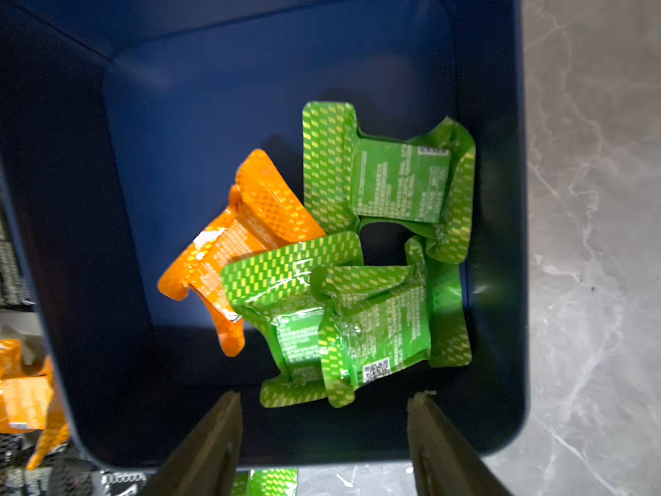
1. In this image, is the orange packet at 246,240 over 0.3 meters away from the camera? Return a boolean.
False
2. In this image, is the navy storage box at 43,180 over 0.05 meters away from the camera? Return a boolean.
True
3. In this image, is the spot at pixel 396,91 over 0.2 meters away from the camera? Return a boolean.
False
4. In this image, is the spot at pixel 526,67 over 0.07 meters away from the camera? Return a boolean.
True
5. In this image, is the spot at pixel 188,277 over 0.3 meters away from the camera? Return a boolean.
False
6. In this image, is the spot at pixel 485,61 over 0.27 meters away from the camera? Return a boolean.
False
